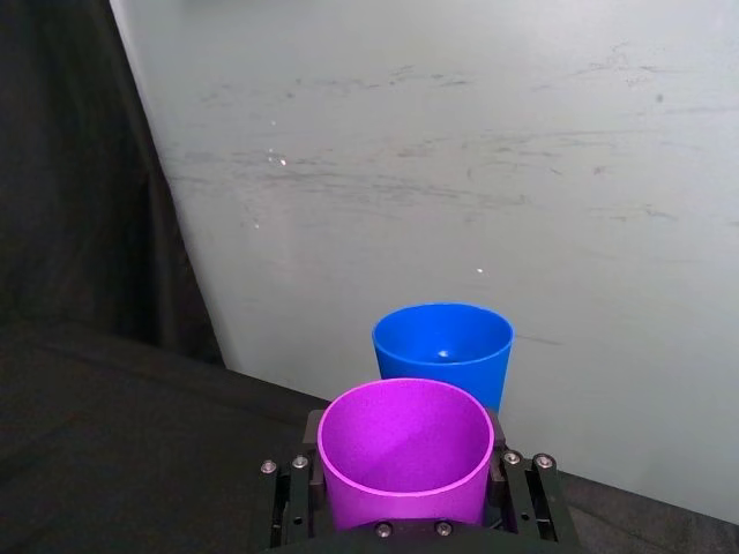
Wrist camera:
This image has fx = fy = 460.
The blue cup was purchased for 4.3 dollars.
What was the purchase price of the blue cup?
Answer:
4.3 dollars
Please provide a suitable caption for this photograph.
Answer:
A robotic gripper holds a purple cup near a blue cup.
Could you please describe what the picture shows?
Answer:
Two colored cups, one purple and held between black gripper fingers and one blue just behind it, appear on a dark surface in front of a scuffed grey panel.
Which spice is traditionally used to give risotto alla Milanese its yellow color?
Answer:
Saffron
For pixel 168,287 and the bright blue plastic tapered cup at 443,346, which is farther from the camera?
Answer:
Pixel 168,287
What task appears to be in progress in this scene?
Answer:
A gripper appears to be moving or stacking plastic cups.
